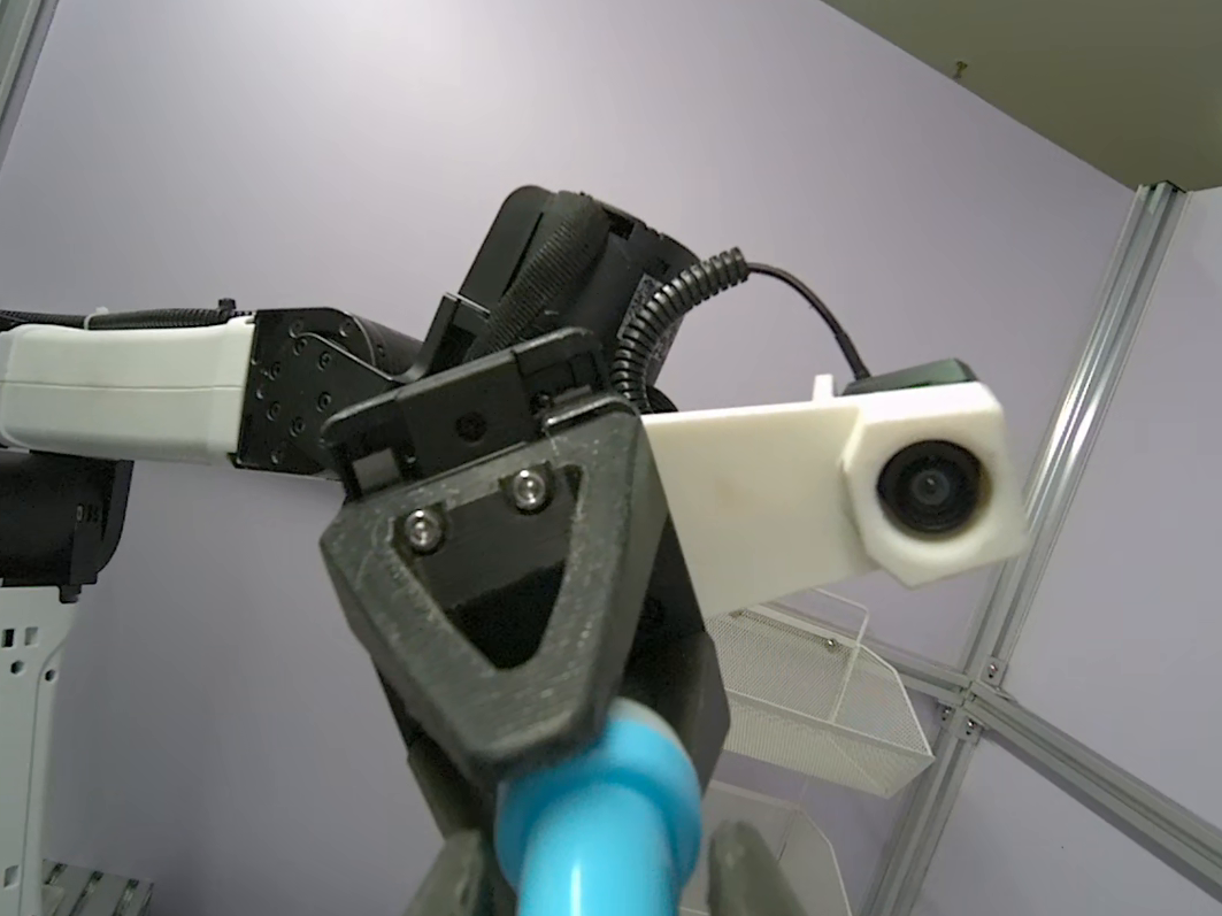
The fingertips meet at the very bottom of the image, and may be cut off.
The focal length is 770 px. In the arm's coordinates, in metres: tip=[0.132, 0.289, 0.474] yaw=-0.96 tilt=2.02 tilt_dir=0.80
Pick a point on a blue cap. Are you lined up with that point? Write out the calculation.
Blue cap: at (597, 831)
Spot straight below the gripper: (599, 869)
Offset right in the picture: about -0.004 m
Offset up in the picture: about -0.011 m, ignoring height (the point only appears above the landing spot because of the viewpoint)
Picture right, in the arm's axes = (cos(yaw), sin(yaw)) = (cos(-0.96), sin(-0.96)) = (0.574, -0.819)
Picture up, in the arm's axes = (-sin(yaw), cos(yaw)) = (0.819, 0.574)
Move = offset right * picture right + offset up * picture up = -0.004 * (0.574, -0.819) + (-0.011) * (0.819, 0.574) = (-0.011, -0.003) m
Goal = tip + move = (0.132, 0.289) + (-0.011, -0.003) = (0.121, 0.286) m
Length of the move = sqrt((-0.011)^2 + (-0.003)^2) = 0.011 m
Lined up (within 0.02 m)? 0.011 < 0.02, so yes
